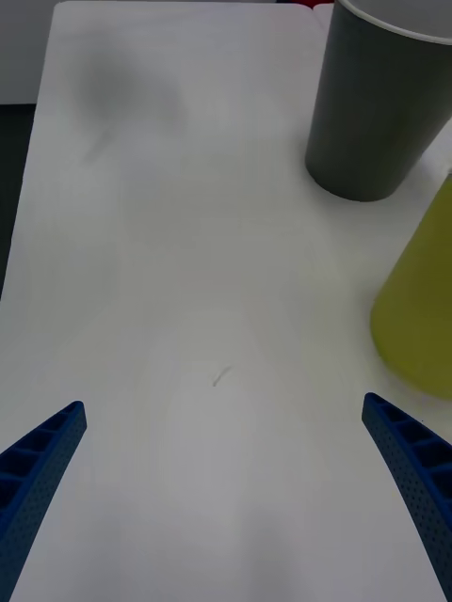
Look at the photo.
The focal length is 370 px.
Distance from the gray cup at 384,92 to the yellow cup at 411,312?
24.8 cm
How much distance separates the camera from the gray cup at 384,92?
40.5 cm
